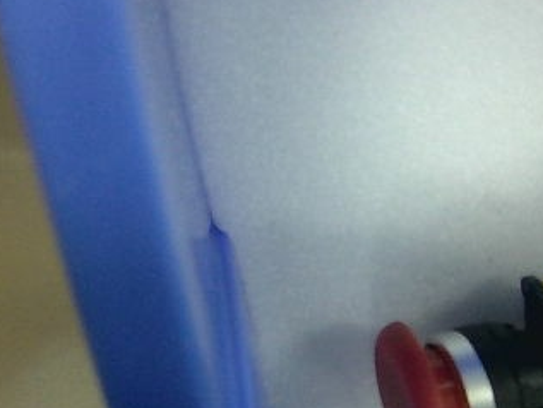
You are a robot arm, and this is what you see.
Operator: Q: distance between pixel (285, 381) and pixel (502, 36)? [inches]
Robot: 4.3in
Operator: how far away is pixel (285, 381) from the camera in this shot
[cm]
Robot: 22.8cm
